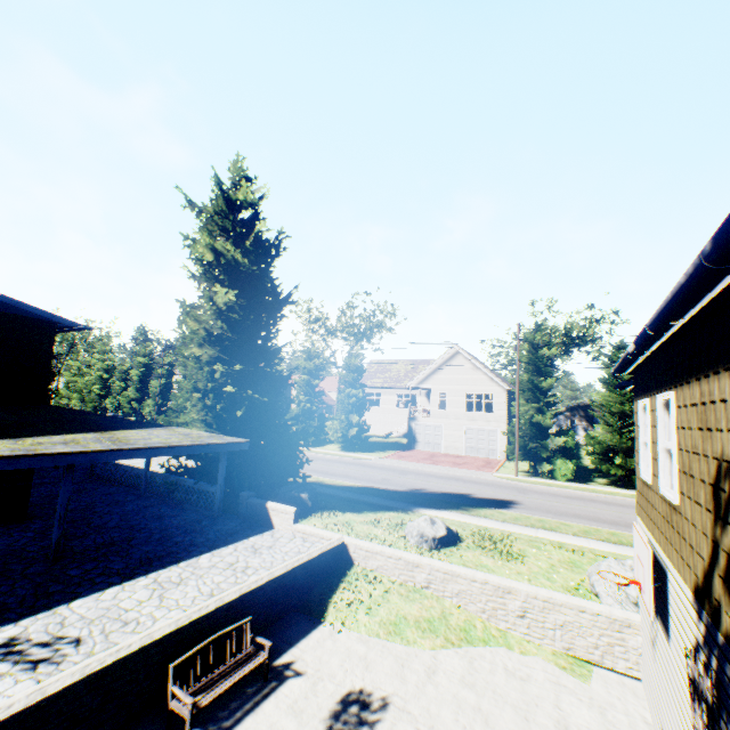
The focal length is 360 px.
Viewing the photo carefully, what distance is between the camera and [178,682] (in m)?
6.26

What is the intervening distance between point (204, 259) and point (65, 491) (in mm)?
10191

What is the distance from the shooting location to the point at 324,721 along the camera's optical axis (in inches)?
255

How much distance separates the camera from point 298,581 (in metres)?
9.87

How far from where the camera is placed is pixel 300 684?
729cm

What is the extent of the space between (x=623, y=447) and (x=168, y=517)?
1123 inches

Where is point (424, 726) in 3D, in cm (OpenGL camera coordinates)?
(107, -644, -651)

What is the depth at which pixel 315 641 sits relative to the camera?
865 cm

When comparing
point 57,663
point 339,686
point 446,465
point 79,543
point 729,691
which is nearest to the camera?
point 729,691

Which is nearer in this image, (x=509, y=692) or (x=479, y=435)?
(x=509, y=692)

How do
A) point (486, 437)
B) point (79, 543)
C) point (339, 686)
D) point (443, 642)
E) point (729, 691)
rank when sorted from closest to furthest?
point (729, 691)
point (339, 686)
point (443, 642)
point (79, 543)
point (486, 437)

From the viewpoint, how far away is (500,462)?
33.2 metres

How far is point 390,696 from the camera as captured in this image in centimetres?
714

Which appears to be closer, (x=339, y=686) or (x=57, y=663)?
(x=57, y=663)

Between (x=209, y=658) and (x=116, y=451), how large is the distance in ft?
20.2

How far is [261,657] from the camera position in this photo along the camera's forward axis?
7281 mm

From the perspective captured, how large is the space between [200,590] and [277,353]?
9.82 meters

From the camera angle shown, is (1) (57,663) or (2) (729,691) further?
(1) (57,663)

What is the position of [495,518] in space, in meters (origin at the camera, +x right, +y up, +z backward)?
(5.75, -6.76, -16.08)

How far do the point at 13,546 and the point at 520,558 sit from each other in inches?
607

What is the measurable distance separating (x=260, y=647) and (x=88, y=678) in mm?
3715

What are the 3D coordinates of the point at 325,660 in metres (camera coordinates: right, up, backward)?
(-0.86, -6.50, -8.02)

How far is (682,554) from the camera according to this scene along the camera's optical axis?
194 inches
